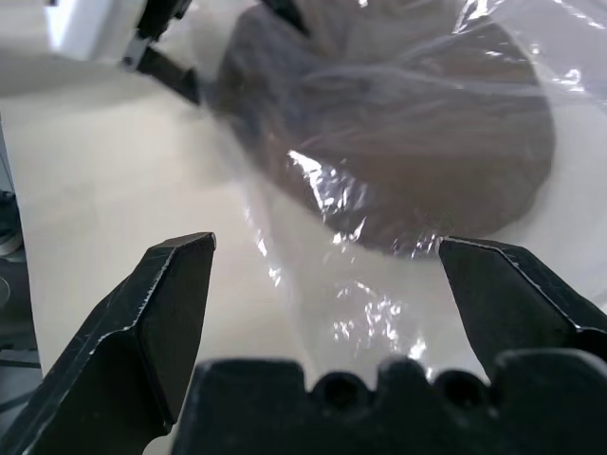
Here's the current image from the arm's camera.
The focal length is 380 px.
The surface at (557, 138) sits 9.4in from the camera.
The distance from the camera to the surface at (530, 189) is 8.9in.
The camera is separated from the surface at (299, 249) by 8.6in.
